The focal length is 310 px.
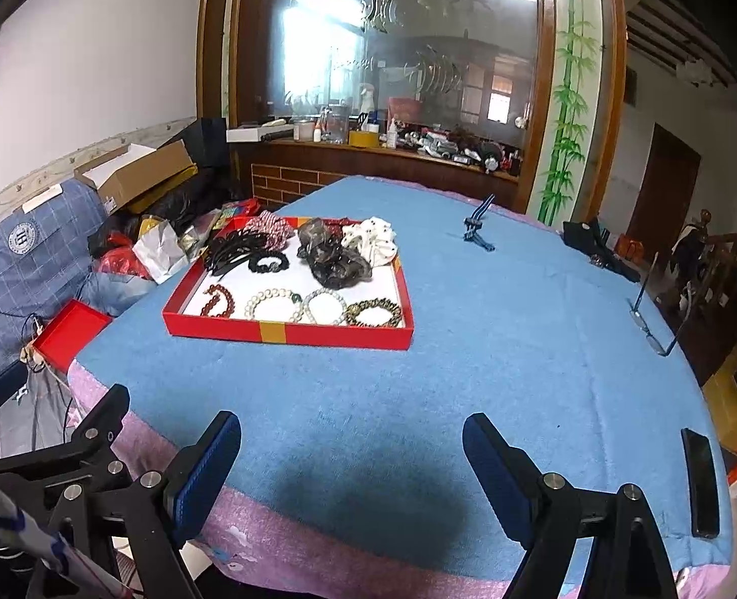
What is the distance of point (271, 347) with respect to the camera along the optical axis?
29.6 cm

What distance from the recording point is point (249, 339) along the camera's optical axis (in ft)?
0.96

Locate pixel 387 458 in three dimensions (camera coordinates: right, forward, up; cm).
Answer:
(1.6, 21.3, -12.0)

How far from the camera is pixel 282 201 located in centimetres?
125.6

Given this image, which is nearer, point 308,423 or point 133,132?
point 308,423

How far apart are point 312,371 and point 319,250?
0.15m

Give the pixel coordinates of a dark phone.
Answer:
[700,486]

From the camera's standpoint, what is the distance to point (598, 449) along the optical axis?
218 mm

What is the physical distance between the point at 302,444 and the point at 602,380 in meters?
0.36

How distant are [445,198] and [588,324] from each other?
0.53 meters

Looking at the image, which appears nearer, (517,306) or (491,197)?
(517,306)

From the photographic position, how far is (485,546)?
0.15 meters

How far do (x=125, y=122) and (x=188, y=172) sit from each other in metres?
0.64

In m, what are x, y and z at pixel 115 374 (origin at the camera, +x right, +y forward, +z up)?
(-0.260, 0.233, -0.071)

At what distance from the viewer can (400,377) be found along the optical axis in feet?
0.93

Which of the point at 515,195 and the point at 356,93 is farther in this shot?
the point at 356,93

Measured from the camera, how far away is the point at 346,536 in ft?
0.52

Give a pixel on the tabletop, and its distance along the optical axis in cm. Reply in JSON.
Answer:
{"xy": [483, 344], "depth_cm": 33.2}

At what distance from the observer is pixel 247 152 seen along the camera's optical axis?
48.00 inches
